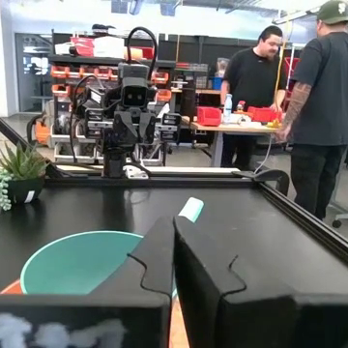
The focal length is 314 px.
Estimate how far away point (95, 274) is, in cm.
36.5
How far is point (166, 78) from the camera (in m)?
2.275
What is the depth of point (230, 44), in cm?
433.8
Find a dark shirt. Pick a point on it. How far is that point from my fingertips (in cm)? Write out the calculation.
Where the fingertips would meet: at (170, 229), depth ≈ 10.9 cm
Dark shirt: at (333, 97), depth ≈ 172.9 cm
Forward = object depth − fingertip depth = 172.9 − 10.9 = 162.0 cm
Right of the fingertips ≈ 106.2 cm
Down from the fingertips ≈ -45.8 cm
Total distance = √(forward² + right² + down²) = √(162.0² + 106.2² + (-45.8)²) = 199.0 cm
